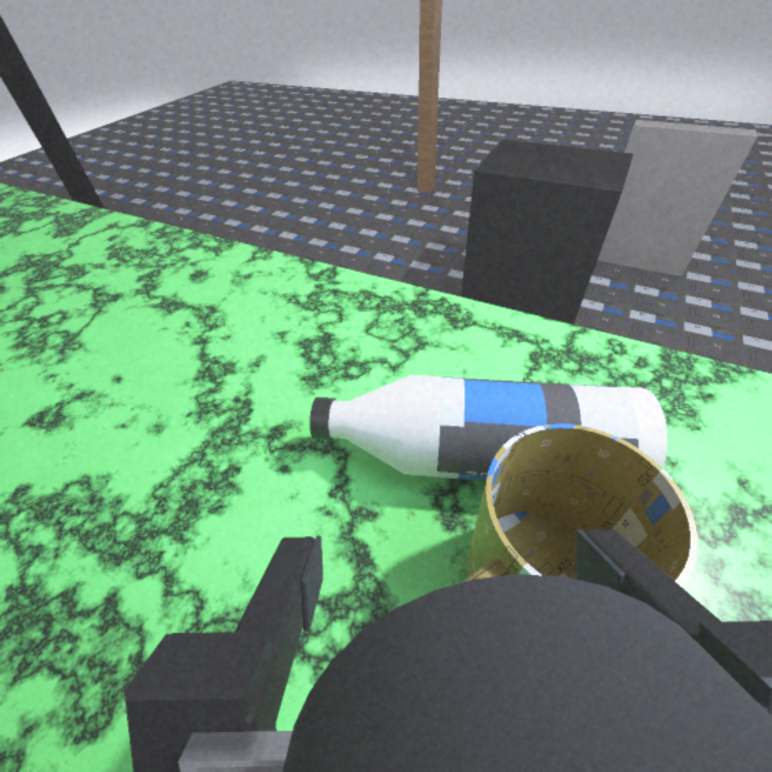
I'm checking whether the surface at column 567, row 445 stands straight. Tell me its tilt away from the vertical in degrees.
0
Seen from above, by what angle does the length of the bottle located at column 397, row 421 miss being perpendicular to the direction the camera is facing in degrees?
7
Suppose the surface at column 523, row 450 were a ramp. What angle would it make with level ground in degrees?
90
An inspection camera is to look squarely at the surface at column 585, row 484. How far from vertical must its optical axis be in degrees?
89
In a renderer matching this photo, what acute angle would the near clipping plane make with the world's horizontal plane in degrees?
43
